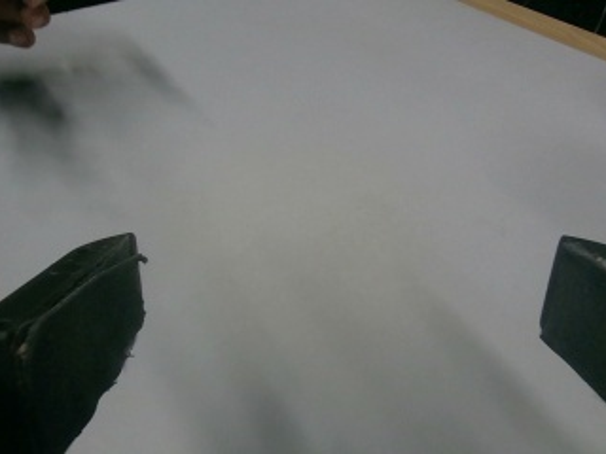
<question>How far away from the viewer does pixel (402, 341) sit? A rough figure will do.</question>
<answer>0.20 m</answer>
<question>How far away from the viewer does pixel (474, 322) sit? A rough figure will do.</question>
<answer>0.21 m</answer>
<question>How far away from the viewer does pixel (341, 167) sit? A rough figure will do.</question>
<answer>0.28 m</answer>
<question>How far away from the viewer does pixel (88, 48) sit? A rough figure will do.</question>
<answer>0.39 m</answer>
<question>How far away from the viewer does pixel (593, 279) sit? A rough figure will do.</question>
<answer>0.08 m</answer>
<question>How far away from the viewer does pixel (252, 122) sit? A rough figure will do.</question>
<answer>0.32 m</answer>
